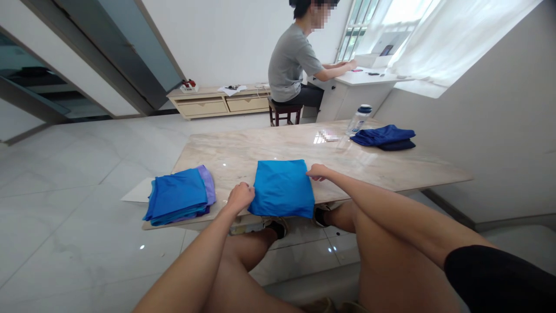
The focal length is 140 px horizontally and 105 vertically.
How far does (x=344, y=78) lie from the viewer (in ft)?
3.171

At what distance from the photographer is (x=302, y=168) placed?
61.9 centimetres

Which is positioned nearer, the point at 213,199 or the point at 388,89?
the point at 213,199

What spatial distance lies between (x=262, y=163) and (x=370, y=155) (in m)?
0.561

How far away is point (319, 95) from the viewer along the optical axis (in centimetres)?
127.2

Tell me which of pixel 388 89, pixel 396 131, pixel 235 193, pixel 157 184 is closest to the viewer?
pixel 235 193

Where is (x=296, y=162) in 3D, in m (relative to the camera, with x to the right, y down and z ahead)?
(0.100, 0.033, 0.652)

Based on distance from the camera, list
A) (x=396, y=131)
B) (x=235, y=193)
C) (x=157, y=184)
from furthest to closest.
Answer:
(x=396, y=131) → (x=157, y=184) → (x=235, y=193)

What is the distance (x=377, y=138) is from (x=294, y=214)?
680mm

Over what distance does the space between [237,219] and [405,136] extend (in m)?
1.091

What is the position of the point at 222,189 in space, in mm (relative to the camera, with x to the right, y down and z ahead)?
(-219, 180, 559)

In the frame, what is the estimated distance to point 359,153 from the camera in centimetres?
71.0

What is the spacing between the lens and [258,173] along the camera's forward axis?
1.929ft

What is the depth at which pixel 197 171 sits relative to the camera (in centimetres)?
56.8

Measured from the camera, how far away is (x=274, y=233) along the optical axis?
0.586 m

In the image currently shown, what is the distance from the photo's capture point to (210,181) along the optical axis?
57.1 cm

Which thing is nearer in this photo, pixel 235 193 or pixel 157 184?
pixel 235 193

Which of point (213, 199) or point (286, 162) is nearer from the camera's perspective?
point (213, 199)

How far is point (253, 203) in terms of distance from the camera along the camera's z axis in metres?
0.484

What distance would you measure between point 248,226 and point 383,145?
970mm

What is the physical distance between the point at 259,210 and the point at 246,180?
185 mm

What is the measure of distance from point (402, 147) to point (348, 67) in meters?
0.864

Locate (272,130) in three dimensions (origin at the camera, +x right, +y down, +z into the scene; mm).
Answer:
(-25, -239, 920)
